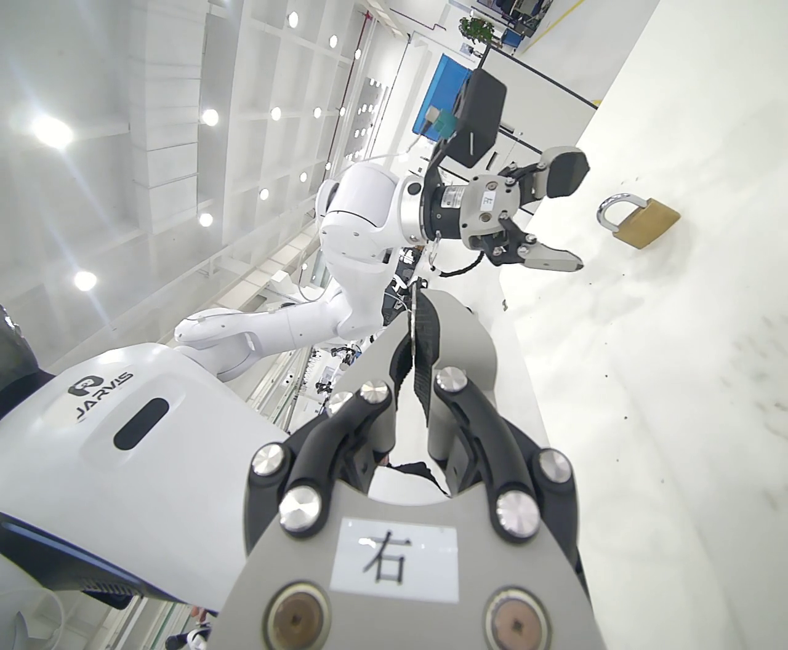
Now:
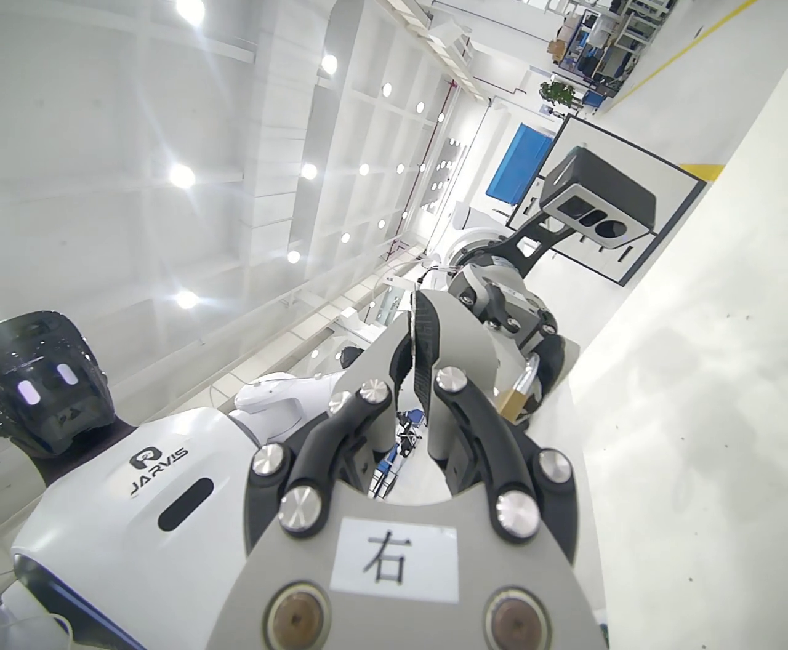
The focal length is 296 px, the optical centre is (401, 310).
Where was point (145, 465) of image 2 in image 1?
[87, 391]
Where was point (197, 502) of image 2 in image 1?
[154, 421]
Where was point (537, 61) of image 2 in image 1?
out of view
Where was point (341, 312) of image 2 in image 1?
[271, 277]
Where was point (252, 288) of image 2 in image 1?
[163, 259]
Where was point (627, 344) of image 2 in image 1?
[540, 229]
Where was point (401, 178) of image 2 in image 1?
[319, 123]
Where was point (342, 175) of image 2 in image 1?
[251, 120]
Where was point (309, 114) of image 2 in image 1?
[203, 48]
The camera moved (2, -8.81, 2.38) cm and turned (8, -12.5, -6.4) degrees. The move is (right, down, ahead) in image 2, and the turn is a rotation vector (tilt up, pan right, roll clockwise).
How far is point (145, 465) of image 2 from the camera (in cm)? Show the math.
Same point in image 1: (87, 391)
Lens distortion: too large to triangulate
Depth by eye ≈ 32.8 cm
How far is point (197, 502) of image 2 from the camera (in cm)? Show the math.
Same point in image 1: (154, 421)
Lens distortion: too large to triangulate
Depth by eye ≈ 33.2 cm
